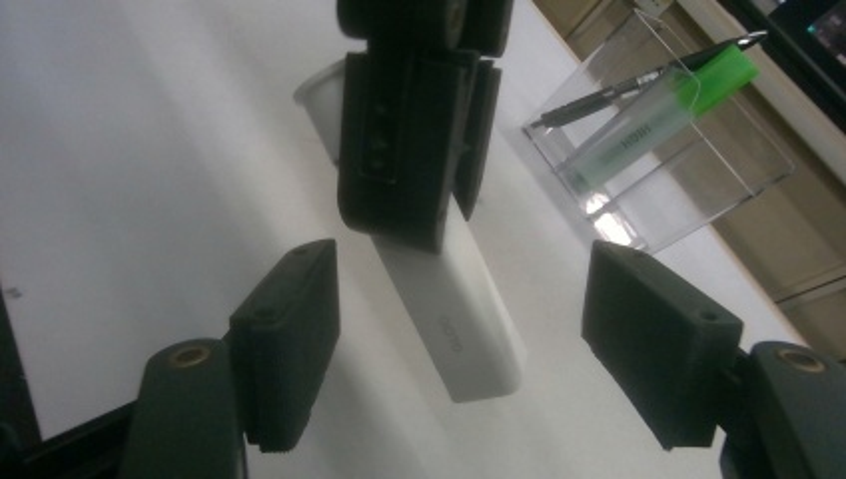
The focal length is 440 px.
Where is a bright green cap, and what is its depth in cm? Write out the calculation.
Position in the image: (729, 70)
Edges: (705, 66), (727, 95)
Apparent size = √((727 - 705)² + (95 - 66)²) = 36 px
Physical size ≈ 2.2 cm
Distance from the camera = focal length × physical size / apparent size = 440 × 2.2 / 36 = 26.9 cm
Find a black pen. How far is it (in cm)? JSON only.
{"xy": [597, 100], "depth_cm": 27.9}
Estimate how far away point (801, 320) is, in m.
1.44
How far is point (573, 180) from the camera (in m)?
0.30
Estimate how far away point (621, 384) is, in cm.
8.7
